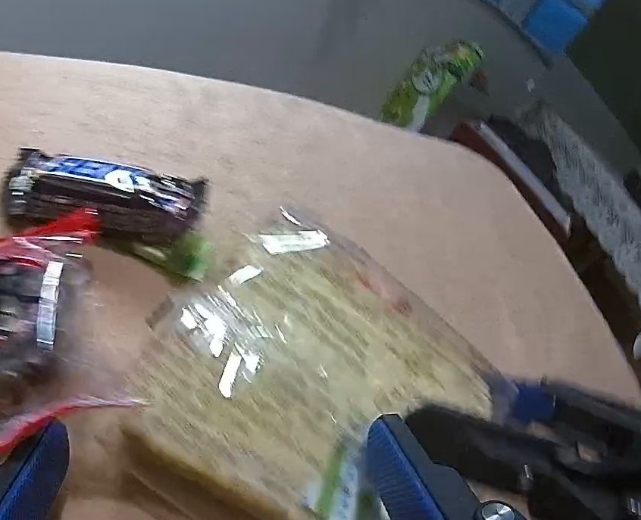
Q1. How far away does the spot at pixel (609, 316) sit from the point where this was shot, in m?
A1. 1.196 m.

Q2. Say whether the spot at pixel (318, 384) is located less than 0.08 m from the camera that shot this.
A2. No.

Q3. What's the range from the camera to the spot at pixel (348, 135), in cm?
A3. 37.3 cm.

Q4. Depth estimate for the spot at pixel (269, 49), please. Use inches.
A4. 31.5 in.

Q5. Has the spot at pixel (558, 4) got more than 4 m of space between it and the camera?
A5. No.

